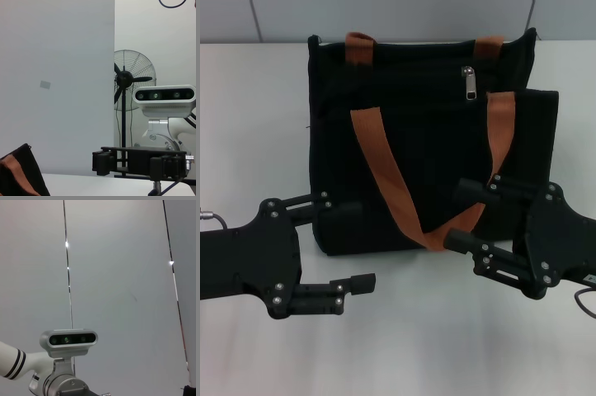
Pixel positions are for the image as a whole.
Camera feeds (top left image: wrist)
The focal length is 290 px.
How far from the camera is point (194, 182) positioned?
2.599 metres

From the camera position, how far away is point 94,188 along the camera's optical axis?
0.729m

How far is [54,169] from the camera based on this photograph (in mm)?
846

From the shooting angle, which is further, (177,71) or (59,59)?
(177,71)

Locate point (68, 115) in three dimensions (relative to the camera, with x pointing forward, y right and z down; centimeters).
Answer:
(82.8, -8.6, 5.1)

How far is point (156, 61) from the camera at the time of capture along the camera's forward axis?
2.428m

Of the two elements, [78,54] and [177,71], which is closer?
[78,54]

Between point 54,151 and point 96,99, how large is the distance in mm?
200

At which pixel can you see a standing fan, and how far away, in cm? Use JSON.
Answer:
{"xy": [131, 80], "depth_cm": 231.6}

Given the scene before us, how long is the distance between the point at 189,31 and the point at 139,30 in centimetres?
38.9

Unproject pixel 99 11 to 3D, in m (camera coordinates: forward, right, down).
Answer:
(0.796, 0.005, -0.238)

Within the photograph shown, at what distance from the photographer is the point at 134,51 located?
240.9cm

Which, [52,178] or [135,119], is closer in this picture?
[52,178]

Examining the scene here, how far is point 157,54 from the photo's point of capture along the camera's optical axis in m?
2.420

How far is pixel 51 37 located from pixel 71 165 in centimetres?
37.7

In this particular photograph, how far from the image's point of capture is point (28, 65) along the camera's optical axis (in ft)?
2.701

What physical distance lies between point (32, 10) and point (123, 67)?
165.6 cm

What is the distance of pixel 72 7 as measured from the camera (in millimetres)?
799
